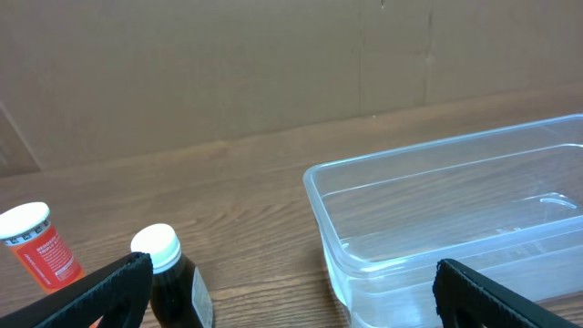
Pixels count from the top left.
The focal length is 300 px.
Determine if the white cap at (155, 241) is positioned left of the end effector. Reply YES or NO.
YES
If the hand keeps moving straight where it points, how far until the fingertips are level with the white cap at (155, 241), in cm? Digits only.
8.7
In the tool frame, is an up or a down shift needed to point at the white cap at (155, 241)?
down
